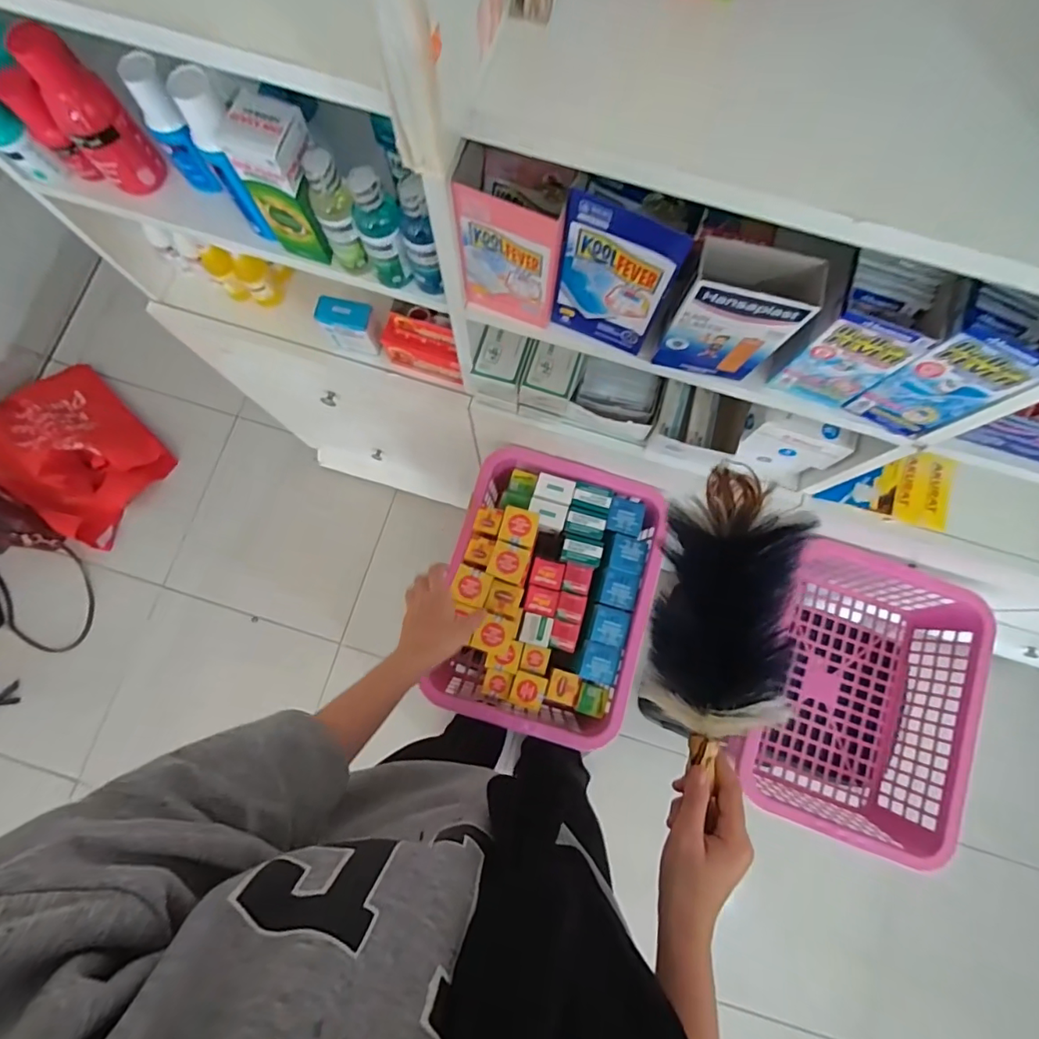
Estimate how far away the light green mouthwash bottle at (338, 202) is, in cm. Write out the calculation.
Edge pixels: (310, 147), (357, 274)
Physical size ≈ 12.6 cm
Size in pixels = √((357 − 310)² + (274 − 147)²) = 135 px
Focal length ≈ 520 px
Distance = focal length × physical size / size in pixels = 520 × 12.6 / 135 = 48.5 cm
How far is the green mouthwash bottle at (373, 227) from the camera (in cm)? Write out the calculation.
Edge pixels: (364, 166), (391, 288)
Physical size ≈ 11.6 cm
Size in pixels = √((391 − 364)² + (288 − 166)²) = 125 px
Distance = focal length × physical size / size in pixels = 520 × 11.6 / 125 = 48.3 cm
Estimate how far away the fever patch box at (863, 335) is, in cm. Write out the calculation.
Edge pixels: (927, 266), (827, 405)
Physical size ≈ 15.3 cm
Size in pixels = √((927 − 827)² + (405 − 266)²) = 171 px
Distance = focal length × physical size / size in pixels = 520 × 15.3 / 171 = 46.5 cm
